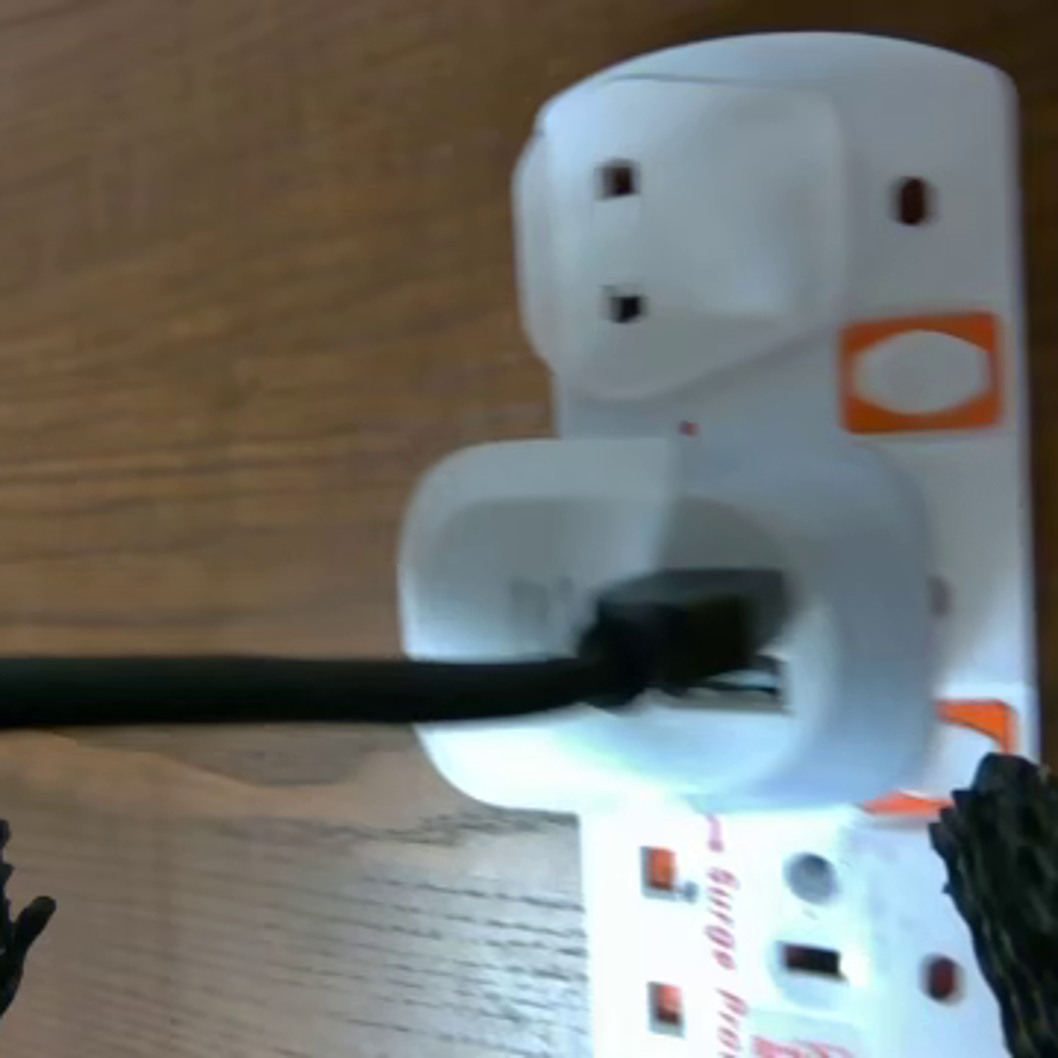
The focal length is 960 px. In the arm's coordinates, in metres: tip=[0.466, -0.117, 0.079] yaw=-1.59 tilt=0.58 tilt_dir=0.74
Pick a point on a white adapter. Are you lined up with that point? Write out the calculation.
White adapter: at (768, 195)
Spot straight below the gripper: (550, 785)
Error right in the picture ≈ 0.023 m
Error up in the picture ≈ 0.081 m
Picture right, in the arm's axes = (cos(yaw), sin(yaw)) = (cos(-1.59), sin(-1.59)) = (-0.019, -1.000)
Picture up, in the arm's axes = (-sin(yaw), cos(yaw)) = (1.000, -0.019)
Move = error right × picture right + error up × picture up = 0.023 × (-0.019, -1.000) + 0.081 × (1.000, -0.019) = (0.081, -0.025) m
Goal = tip + move = (0.466, -0.117) + (0.081, -0.025) = (0.547, -0.142) m
Distance to move = √(0.081² + (-0.025)²) = 0.085 m
Lined up (within 0.02 m)? 0.085 ≥ 0.02, so no
